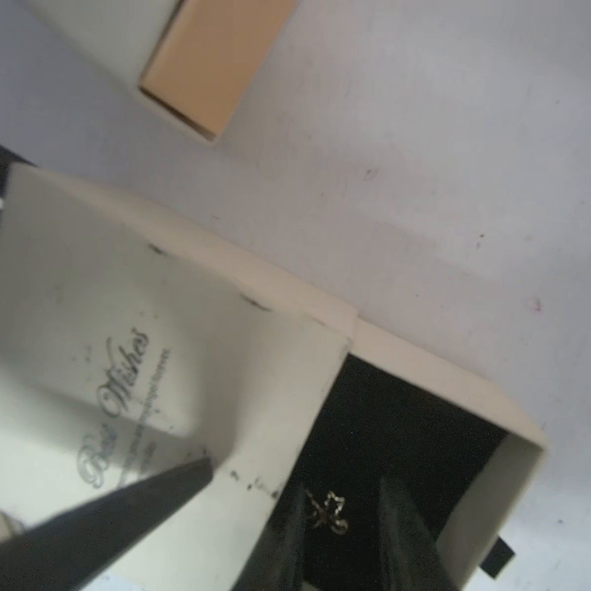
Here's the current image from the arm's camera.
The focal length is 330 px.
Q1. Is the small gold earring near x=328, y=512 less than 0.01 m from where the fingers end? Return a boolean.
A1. false

